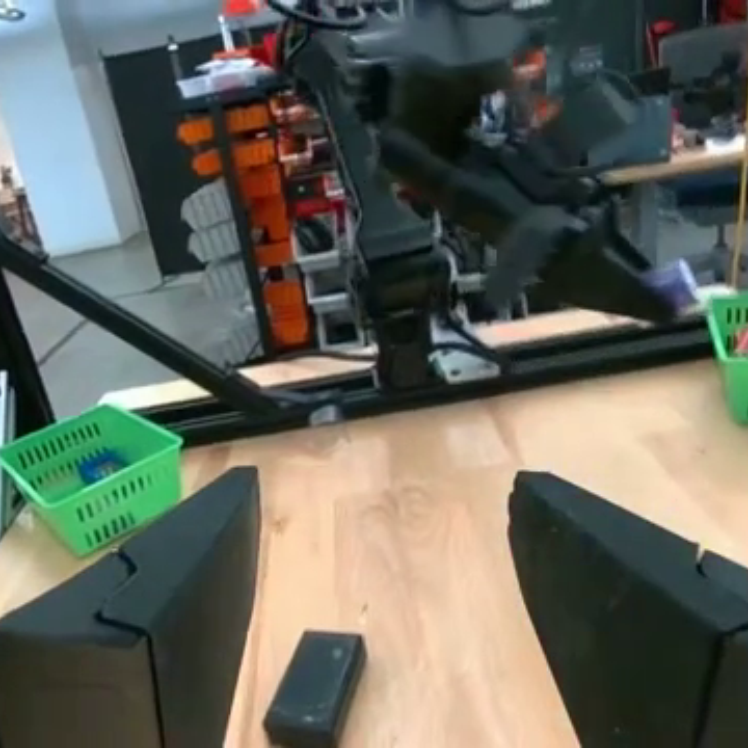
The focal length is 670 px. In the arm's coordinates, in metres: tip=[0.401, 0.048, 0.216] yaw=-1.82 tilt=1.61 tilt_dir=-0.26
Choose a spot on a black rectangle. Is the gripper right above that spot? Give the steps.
Black rectangle: at (314, 686)
Where the gripper would land: below the image
Gap right in the image ~ -0.052 m
Gap up in the image ~ 0.167 m
Image right, in the arm's axes = (cos(yaw), sin(yaw)) = (cos(-1.82), sin(-1.82)) = (-0.247, -0.969)
Image up, in the arm's axes = (-sin(yaw), cos(yaw)) = (0.969, -0.247)
Move = gap right * image right + gap up * image up = -0.052 * (-0.247, -0.969) + 0.167 * (0.969, -0.247) = (0.175, 0.009) m
New position = tip + move = (0.401, 0.048) + (0.175, 0.009) = (0.576, 0.057) m
Length of the move = sqrt(0.175**2 + 0.009**2) = 0.175 m
Lined up (within 0.02 m)? 0.175 >= 0.02, so no
